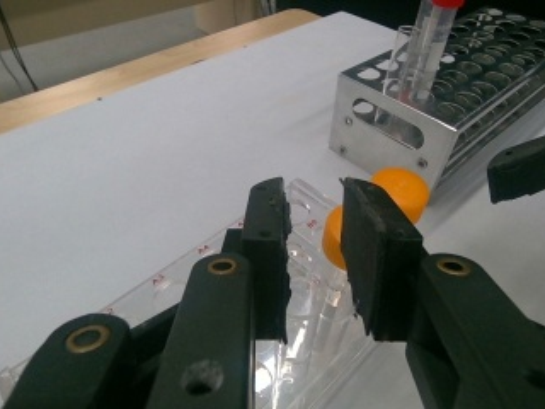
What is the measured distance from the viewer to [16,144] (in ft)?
1.116

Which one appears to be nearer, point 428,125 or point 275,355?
point 275,355

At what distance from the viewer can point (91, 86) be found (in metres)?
0.456

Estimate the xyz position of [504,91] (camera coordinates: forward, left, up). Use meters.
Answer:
(0.270, -0.172, 0.084)

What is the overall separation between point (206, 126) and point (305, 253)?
0.745ft

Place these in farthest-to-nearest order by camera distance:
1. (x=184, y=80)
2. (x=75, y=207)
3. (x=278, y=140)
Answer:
(x=184, y=80), (x=278, y=140), (x=75, y=207)

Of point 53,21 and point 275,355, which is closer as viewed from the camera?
point 275,355

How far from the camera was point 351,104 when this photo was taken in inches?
11.56

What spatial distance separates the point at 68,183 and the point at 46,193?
1.8 centimetres

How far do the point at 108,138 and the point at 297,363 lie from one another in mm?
291

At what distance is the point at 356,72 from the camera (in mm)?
290

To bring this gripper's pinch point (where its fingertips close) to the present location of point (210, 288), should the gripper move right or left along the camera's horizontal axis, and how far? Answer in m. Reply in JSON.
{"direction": "left", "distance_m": 0.021}

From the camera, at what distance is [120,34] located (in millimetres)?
2194

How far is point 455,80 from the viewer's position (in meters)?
0.282

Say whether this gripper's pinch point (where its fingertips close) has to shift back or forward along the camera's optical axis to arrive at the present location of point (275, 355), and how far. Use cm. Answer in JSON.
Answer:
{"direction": "forward", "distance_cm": 2.8}

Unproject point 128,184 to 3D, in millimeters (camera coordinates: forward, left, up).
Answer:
(305, 118, 16)

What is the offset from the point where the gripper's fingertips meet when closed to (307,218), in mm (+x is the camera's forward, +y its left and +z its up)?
(75, -7, -5)

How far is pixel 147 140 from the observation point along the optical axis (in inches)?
13.62

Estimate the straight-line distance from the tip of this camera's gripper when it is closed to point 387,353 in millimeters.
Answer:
141

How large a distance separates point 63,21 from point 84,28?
7.5cm

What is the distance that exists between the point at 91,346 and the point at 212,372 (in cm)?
2.0

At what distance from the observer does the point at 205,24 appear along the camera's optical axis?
2.192 metres

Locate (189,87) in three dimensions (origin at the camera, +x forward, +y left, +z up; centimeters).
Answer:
(41.3, 9.2, 13.0)

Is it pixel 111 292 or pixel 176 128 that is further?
pixel 176 128

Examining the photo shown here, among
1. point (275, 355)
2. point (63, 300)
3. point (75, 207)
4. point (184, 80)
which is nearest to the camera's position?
point (275, 355)

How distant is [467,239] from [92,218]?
27.9 centimetres

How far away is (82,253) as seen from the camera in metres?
0.257
